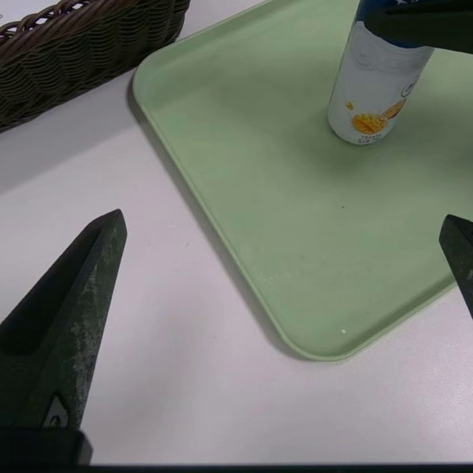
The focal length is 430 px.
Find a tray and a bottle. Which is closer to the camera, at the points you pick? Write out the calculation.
Tray: at (289, 198), depth ≈ 30.8 cm
Bottle: at (371, 98), depth ≈ 26.0 cm
Depths: 26.0 < 30.8
Closer to the camera: bottle
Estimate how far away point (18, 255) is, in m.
0.296
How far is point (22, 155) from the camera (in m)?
0.321
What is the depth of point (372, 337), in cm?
26.7
